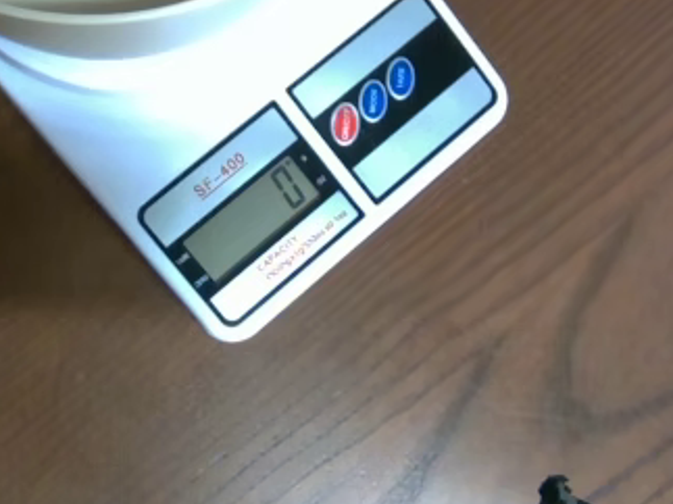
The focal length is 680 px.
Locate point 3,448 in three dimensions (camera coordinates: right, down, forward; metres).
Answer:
(-0.124, 0.073, 0.234)

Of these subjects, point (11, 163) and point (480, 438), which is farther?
point (480, 438)

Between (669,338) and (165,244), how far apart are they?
21.0 centimetres

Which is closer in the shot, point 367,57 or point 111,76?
point 111,76

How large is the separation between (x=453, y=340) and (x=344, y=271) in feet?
0.169

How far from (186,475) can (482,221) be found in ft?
0.512

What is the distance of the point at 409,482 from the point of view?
267 millimetres

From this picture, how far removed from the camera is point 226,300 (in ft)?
0.805

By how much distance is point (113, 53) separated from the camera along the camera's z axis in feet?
0.676

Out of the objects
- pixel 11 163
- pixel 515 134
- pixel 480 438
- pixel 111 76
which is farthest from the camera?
pixel 515 134

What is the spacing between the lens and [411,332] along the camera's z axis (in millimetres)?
276

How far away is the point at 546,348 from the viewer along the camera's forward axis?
28.8 centimetres

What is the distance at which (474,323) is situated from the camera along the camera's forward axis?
283 mm

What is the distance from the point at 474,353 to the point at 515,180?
0.074 metres

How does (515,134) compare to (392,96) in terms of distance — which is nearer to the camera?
(392,96)

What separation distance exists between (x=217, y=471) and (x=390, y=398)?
73 millimetres

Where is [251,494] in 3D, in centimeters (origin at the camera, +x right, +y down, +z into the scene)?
(-3.3, 9.3, 25.2)

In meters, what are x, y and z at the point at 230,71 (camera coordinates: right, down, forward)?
(-0.040, -0.067, 0.252)

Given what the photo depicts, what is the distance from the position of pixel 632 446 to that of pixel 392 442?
3.91 inches

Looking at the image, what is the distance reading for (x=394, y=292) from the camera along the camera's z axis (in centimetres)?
27.7

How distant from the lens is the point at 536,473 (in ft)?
0.916

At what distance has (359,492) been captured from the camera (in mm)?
262

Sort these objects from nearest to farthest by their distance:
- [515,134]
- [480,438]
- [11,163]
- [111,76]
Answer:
[111,76]
[11,163]
[480,438]
[515,134]
